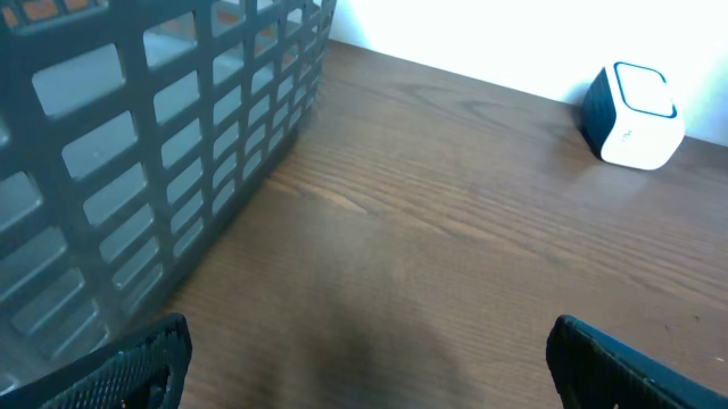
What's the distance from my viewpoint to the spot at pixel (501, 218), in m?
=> 0.339 m
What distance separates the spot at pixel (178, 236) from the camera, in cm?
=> 19.0 cm
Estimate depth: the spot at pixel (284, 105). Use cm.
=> 27.1 cm
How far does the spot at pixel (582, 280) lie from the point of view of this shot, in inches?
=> 12.0 in
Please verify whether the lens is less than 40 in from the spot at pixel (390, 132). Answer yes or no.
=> yes
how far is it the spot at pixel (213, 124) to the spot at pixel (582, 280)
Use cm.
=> 30.1 cm
